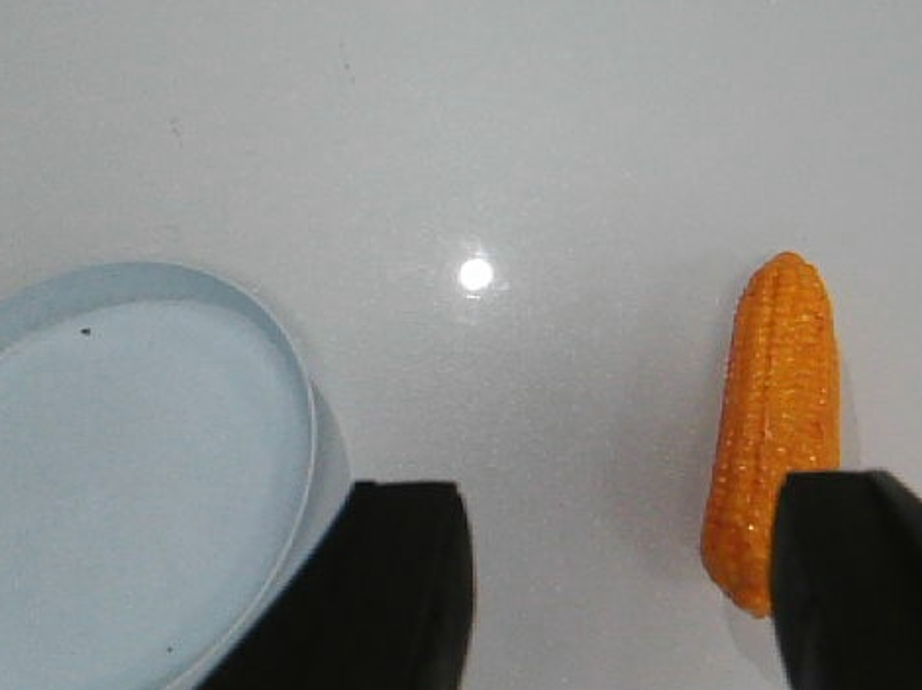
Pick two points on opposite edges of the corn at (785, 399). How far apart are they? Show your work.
Actual size ≈ 13.2 cm
Edges: (753, 613), (807, 261)
Size in pixels = √((807 - 753)² + (613 - 261)²) = 356 px
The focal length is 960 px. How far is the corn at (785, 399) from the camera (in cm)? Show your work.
Depth = focal length × actual size / size in pixels = 960 × 13.2 / 356 = 35.6 cm
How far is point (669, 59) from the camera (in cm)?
46.1
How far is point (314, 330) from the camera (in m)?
0.408
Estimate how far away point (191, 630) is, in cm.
35.4
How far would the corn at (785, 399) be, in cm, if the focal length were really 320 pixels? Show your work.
Depth = focal length × actual size / size in pixels = 320 × 13.2 / 356 = 11.9 cm
